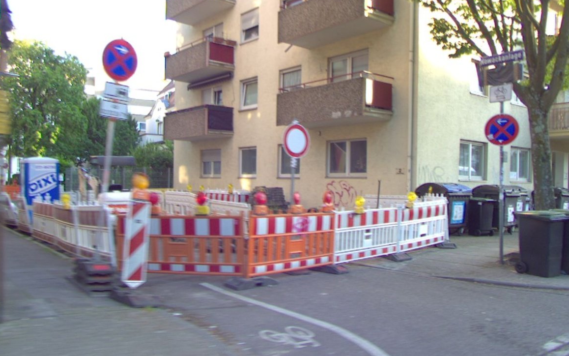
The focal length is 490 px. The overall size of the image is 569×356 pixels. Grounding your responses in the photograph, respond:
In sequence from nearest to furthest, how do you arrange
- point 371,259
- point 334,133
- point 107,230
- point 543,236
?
point 107,230
point 543,236
point 371,259
point 334,133

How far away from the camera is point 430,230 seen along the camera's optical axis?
1142 cm

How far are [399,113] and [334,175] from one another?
3.07 m

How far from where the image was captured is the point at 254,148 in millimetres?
20343

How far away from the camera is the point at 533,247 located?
8891 mm

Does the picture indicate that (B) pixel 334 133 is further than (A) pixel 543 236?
Yes

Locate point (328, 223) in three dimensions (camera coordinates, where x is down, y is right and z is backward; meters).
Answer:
(0.77, 0.77, -8.69)

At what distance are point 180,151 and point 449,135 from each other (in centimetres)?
1356

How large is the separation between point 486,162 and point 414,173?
425 centimetres

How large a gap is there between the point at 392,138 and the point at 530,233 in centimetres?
669

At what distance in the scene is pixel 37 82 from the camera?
46.3m

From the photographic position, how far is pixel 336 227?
8.92m

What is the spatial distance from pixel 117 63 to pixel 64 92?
43262 mm

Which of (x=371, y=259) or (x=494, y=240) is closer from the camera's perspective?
(x=371, y=259)

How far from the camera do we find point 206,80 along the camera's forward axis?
73.2ft

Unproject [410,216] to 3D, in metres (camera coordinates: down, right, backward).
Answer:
(0.78, 2.62, -10.64)

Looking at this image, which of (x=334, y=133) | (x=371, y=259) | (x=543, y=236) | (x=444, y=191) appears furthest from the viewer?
(x=334, y=133)

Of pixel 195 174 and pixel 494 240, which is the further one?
pixel 195 174

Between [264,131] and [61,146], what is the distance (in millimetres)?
30435

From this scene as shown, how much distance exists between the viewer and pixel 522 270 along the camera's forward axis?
9.00 meters

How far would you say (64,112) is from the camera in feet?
145

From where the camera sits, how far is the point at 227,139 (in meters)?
21.4

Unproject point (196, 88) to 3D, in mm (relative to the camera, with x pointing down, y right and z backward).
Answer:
(-4189, -4276, -23331)
